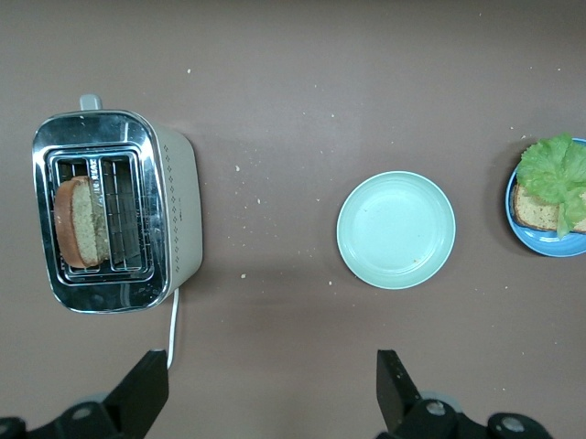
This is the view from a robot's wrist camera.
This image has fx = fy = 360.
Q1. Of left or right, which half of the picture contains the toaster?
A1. Left.

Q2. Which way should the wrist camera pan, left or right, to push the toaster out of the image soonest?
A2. Right.

